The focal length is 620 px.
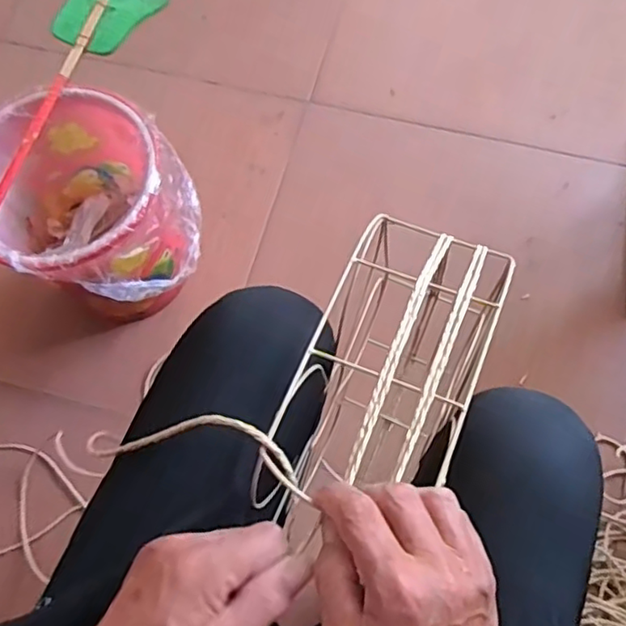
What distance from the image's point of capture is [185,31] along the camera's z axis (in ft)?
3.664

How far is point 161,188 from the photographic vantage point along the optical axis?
76.0 cm

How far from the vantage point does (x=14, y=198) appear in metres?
0.850

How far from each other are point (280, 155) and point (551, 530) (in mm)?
811

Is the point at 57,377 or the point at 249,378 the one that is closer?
the point at 249,378

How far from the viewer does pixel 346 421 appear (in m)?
0.739

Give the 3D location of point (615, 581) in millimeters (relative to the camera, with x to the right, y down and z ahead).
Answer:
(388, 344, 769)

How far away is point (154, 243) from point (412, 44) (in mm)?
619

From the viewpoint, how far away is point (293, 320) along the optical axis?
45.1cm

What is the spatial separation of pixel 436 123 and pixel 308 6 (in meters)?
0.326

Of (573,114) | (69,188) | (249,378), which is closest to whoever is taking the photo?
(249,378)

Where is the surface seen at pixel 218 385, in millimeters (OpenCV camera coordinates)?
(-68, 54, 457)

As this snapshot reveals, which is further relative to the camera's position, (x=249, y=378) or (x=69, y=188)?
(x=69, y=188)

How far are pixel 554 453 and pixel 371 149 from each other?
0.763 metres

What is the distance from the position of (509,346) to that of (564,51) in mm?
556

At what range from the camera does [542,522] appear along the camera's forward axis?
0.375m

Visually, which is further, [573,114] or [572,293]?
[573,114]

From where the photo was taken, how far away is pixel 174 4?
1134 millimetres

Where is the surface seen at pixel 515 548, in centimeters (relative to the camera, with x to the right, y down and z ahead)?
(12.4, 14.4, 37.0)

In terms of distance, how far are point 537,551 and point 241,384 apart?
0.225m

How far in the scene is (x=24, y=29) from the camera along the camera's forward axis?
3.863ft

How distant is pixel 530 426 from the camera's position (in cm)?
40.8

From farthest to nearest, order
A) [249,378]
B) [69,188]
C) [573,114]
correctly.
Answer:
[573,114]
[69,188]
[249,378]
